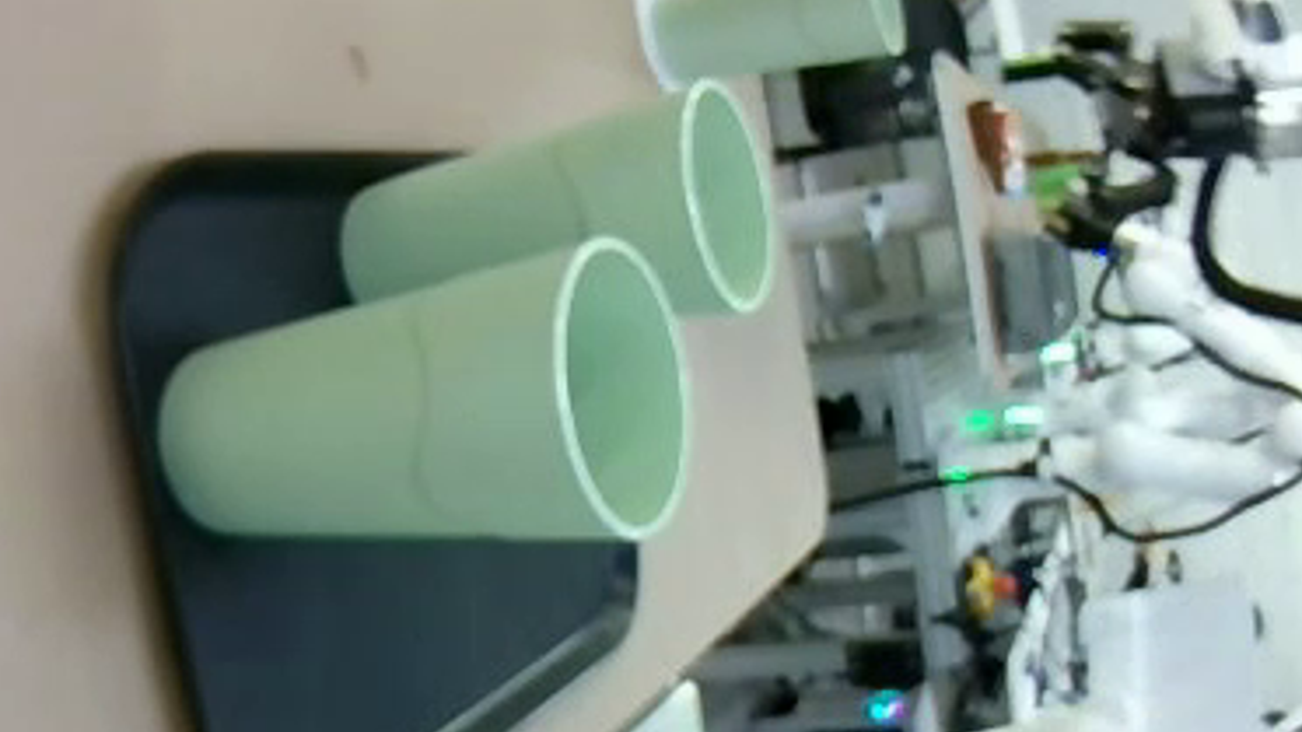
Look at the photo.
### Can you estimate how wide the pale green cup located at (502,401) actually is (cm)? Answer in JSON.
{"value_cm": 7.1}

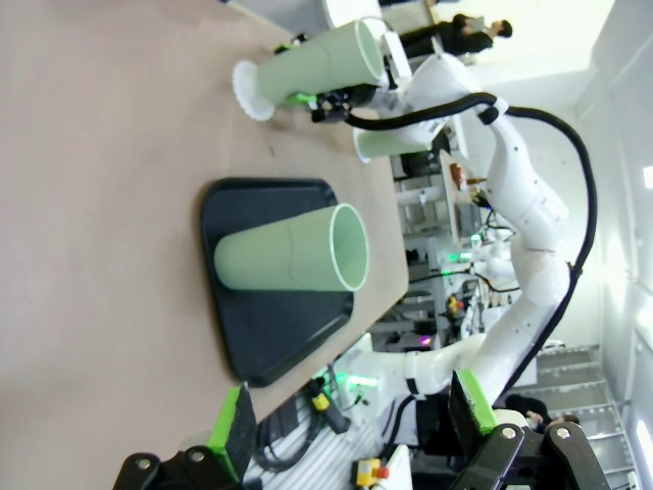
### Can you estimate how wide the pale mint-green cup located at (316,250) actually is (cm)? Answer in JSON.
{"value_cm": 7.2}

